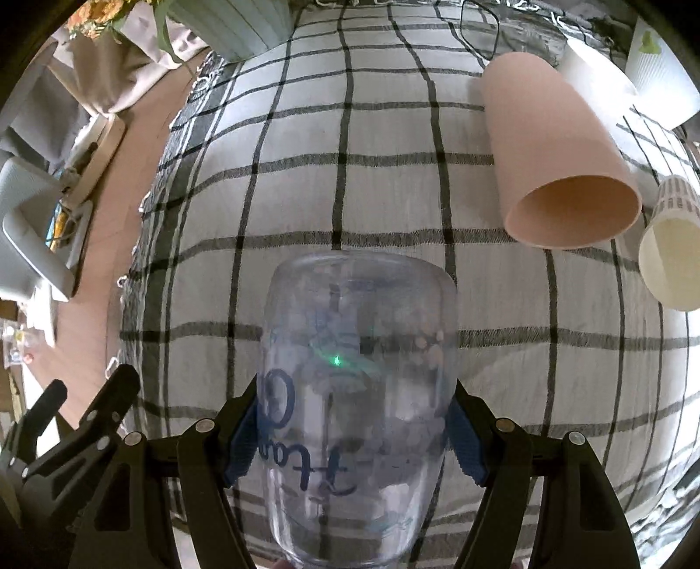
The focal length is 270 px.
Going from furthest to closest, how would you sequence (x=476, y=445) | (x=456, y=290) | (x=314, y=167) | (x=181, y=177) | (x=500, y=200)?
1. (x=181, y=177)
2. (x=314, y=167)
3. (x=456, y=290)
4. (x=500, y=200)
5. (x=476, y=445)

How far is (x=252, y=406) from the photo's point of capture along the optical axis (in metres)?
0.085

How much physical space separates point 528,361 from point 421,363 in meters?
0.078

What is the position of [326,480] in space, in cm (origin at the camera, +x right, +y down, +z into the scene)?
(-0.8, 5.1, 6.4)

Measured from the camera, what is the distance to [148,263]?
164mm

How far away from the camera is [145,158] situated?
0.204 metres

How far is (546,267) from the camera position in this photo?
0.388 ft

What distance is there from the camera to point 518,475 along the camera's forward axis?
5.0 cm

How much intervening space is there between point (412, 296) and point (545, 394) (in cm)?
9.9

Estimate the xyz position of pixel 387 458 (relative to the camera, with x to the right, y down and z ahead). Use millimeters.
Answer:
(10, 46, 68)

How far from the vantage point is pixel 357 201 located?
14.1 cm

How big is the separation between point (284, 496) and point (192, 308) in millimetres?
130

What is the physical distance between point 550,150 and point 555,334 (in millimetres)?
92

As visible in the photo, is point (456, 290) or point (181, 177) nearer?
point (456, 290)

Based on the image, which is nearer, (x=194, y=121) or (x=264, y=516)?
(x=264, y=516)

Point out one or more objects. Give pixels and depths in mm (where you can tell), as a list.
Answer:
- patterned paper cup (672,258)
- pink cup (556,161): 67 mm
- white cup (595,65)
- dark glass (481,26)
- checked cloth (350,184): 144 mm
- clear plastic cup (357,385)

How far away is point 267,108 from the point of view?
168mm

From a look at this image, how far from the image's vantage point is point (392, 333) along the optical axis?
0.076 metres
